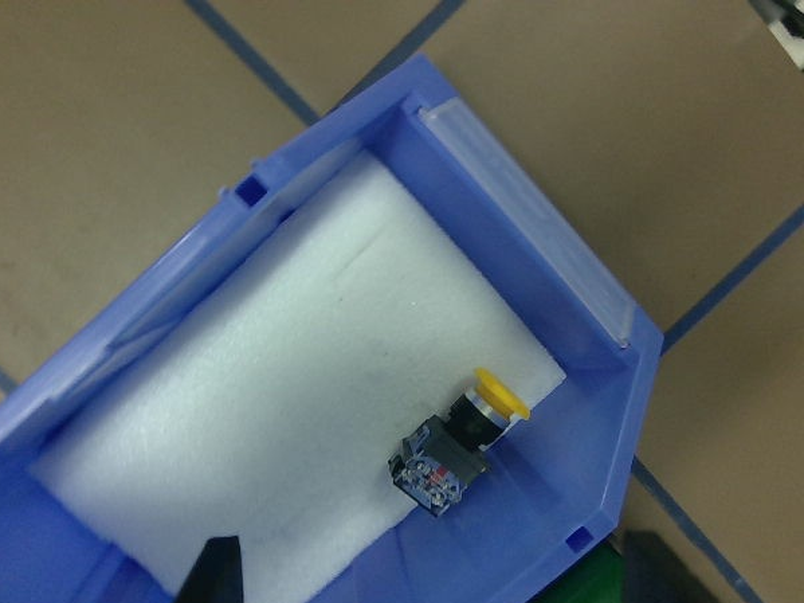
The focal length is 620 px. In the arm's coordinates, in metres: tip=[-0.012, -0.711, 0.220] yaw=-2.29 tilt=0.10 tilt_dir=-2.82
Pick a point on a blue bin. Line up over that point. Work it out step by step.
Blue bin: at (32, 578)
Going straight down, the gripper lands at: (372, 374)
Error right in the image ~ -0.164 m
Error up in the image ~ -0.078 m
Image right, in the arm's axes = (cos(yaw), sin(yaw)) = (cos(-2.29), sin(-2.29)) = (-0.659, -0.752)
Image up, in the arm's axes = (-sin(yaw), cos(yaw)) = (0.752, -0.659)
Move = error right * image right + error up * image up = -0.164 * (-0.659, -0.752) + (-0.078) * (0.752, -0.659) = (0.049, 0.175) m
Goal = tip + move = (-0.012, -0.711) + (0.049, 0.175) = (0.037, -0.536) m
Distance to move = sqrt(0.049**2 + 0.175**2) = 0.182 m
Already lined up (within 0.02 m)? 0.182 >= 0.02, so no
